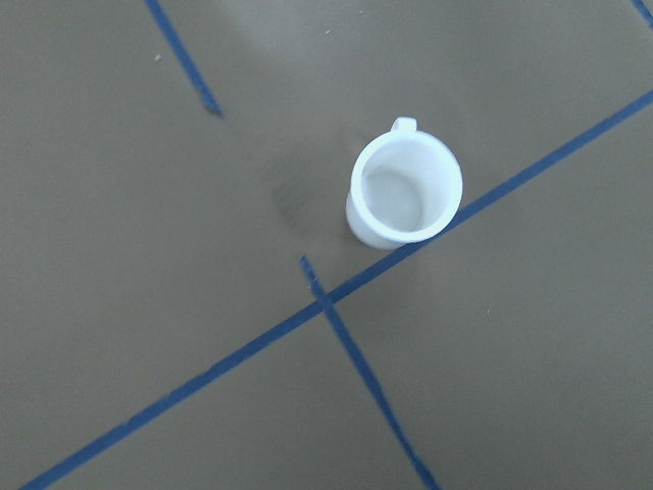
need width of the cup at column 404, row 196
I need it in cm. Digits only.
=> 9.5
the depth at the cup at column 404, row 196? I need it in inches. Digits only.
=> 15.1
